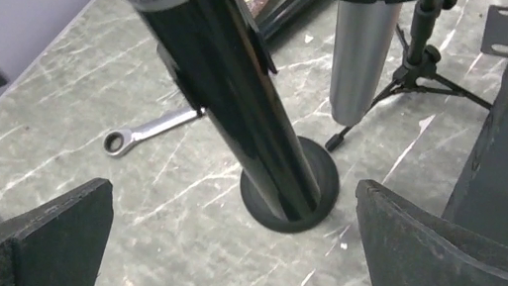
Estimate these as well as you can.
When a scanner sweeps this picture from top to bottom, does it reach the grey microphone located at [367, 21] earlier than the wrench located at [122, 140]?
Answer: Yes
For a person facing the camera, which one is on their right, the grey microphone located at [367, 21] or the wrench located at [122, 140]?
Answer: The wrench
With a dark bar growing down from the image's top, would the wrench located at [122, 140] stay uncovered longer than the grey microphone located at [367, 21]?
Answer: Yes
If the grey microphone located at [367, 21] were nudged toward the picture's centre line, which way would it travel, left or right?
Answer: Left
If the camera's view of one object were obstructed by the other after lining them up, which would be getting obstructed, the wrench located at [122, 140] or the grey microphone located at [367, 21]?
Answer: The wrench
